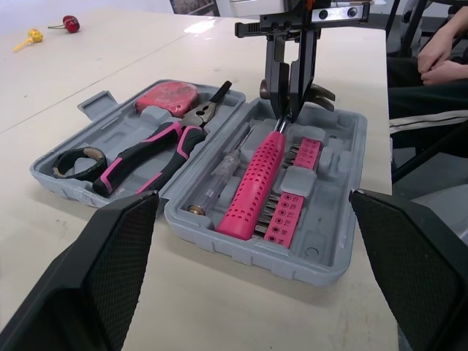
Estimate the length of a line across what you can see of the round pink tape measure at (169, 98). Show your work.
Actual size ≈ 6.2 cm
Endpoints: (142, 94), (197, 102)
Apparent size = √((197 - 142)² + (102 - 94)²) = 56 px
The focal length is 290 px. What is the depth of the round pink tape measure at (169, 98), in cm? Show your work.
Distance from the camera = focal length · actual size / apparent size = 290 · 6.2 / 56 = 32.1 cm
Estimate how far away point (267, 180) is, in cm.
21.3
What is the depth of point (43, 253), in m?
0.184
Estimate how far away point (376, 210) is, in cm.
8.6
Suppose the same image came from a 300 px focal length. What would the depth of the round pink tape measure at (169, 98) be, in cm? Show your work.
Distance from the camera = focal length · actual size / apparent size = 300 · 6.2 / 56 = 33.2 cm
